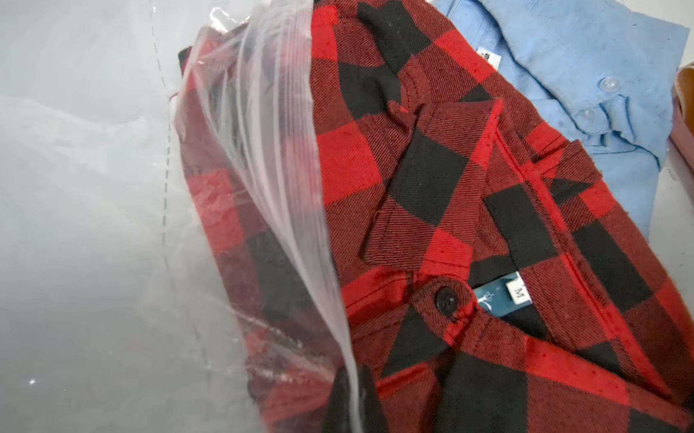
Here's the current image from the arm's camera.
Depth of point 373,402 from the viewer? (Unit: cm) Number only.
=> 7.6
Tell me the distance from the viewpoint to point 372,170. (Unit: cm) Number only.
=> 14.0
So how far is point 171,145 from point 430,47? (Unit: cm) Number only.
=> 16.0
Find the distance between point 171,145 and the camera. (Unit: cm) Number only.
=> 17.0
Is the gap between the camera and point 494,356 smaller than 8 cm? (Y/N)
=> N
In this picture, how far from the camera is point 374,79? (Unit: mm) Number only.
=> 154
